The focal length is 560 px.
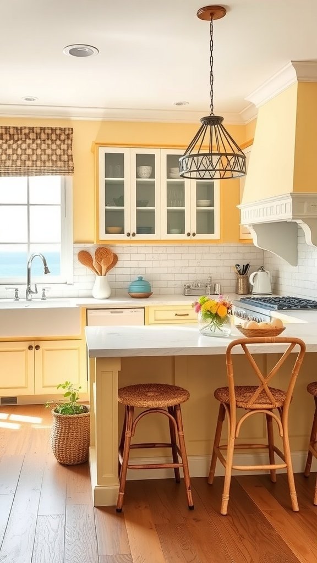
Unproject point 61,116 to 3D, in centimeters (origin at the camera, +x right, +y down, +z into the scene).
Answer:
(-95, -163, 555)

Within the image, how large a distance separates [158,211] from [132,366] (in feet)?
8.10

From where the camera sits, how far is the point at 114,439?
10.00 ft

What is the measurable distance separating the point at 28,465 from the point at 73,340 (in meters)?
1.65

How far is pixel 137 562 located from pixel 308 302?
9.26 ft

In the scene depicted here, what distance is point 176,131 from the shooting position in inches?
226

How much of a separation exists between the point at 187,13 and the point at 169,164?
2.29 meters

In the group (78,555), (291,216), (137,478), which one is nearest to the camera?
(78,555)

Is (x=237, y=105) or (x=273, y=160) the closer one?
(x=273, y=160)

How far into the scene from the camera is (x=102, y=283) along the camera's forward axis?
5.55 meters

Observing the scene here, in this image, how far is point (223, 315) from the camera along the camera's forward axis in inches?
127

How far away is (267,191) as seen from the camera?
457 centimetres

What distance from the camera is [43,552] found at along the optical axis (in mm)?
2539

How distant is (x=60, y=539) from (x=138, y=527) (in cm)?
38

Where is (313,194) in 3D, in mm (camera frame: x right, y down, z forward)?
(1142, -639, 4160)

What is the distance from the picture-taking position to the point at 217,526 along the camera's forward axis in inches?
110

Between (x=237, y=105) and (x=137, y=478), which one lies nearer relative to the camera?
(x=137, y=478)

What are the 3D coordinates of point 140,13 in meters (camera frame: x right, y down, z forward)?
(-0.11, -1.58, 3.33)

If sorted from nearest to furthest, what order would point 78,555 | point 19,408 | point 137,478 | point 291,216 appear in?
point 78,555
point 137,478
point 291,216
point 19,408

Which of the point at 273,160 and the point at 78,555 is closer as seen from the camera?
the point at 78,555

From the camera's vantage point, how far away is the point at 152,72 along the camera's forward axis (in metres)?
4.38

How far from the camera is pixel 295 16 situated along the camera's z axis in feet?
11.1

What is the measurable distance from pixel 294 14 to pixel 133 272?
10.2 ft
